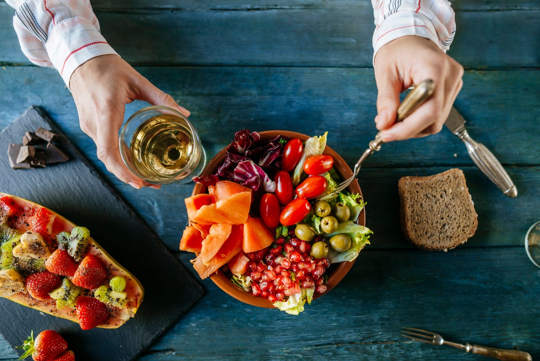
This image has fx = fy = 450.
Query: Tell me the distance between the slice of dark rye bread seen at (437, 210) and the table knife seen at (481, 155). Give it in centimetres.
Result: They're about 10.4 cm apart.
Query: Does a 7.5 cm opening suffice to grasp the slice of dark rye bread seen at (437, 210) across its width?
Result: no
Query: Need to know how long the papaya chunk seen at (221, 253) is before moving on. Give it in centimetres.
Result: I make the papaya chunk seen at (221, 253) about 7.6 cm.
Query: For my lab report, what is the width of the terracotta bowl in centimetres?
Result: About 22.2 cm.
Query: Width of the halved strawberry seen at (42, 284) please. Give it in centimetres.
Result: Roughly 3.9 cm.
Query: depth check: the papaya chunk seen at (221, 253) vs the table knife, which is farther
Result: The table knife, by depth.
